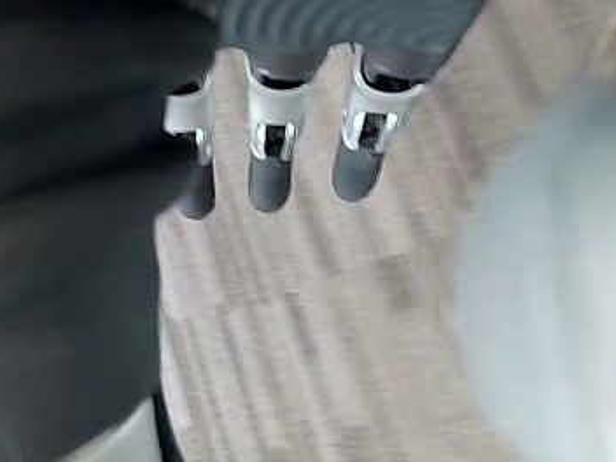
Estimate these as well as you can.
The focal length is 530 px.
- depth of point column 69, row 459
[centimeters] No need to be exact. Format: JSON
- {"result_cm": 6}
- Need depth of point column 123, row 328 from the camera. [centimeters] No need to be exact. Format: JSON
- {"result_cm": 6}
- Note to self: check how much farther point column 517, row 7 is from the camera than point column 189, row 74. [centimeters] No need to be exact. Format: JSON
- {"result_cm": 49}
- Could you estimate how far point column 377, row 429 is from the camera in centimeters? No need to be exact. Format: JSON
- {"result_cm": 58}
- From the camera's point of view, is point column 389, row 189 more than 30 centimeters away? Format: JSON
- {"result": true}
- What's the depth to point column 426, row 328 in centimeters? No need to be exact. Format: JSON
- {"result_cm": 56}
